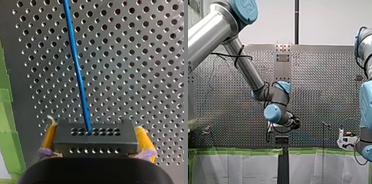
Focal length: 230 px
camera to the point at (130, 15) distance pls
A: 6 inches
B: 13 inches
Answer: B
Estimate how far the perforated metal desk @ (178, 77) lies from the point at (50, 119) in the physical scene.
A: 9 inches
B: 30 inches
C: 5 inches
D: 17 inches
Answer: A
What's the straight distance from the point at (112, 79) over to the point at (130, 15)?
A: 4 inches
B: 2 inches
Answer: A
What depth would a depth sensor at the camera report for the perforated metal desk @ (178, 77)?
A: 3 inches
B: 7 inches
C: 2 inches
D: 15 inches
Answer: D
Camera-to-point at (115, 76) range?
A: 15 inches
B: 9 inches
Answer: A
37 inches — is the point at (147, 122) closer than that to the camera?
A: Yes
B: No
Answer: A
Determine whether the point at (50, 119) is located at a distance greater than 10 inches from the camera.
A: No
B: Yes
Answer: B
